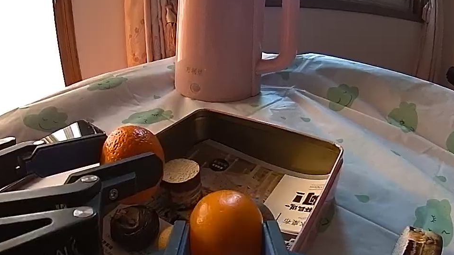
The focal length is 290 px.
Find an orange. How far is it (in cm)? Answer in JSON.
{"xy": [226, 221], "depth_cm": 11.0}
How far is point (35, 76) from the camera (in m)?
0.919
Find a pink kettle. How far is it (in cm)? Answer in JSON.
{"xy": [220, 64], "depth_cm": 40.4}
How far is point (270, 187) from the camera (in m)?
0.256
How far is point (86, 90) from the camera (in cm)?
40.6
